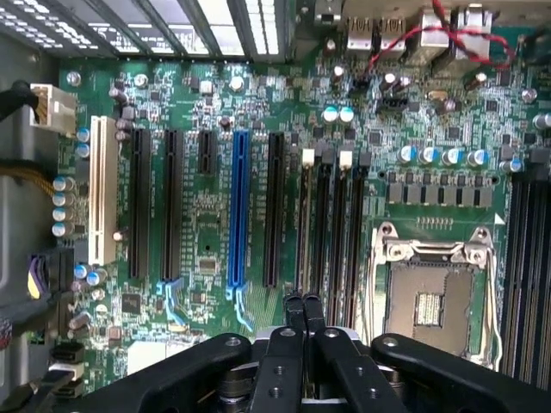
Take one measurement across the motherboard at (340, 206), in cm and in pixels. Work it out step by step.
Physical size ≈ 26.9 cm
Endpoints: (55, 224), (509, 197)
Apparent size = √((509 - 55)² + (224 - 197)²) = 455 px
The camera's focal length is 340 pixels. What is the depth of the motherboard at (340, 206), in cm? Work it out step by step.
Distance from the camera = focal length · physical size / apparent size = 340 · 26.9 / 455 = 20.1 cm
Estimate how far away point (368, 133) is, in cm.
19.9
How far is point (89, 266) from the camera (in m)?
0.21
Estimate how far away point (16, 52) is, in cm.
18.3
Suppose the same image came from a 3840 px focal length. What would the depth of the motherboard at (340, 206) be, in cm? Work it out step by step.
Distance from the camera = focal length · physical size / apparent size = 3840 · 26.9 / 455 = 227.0 cm
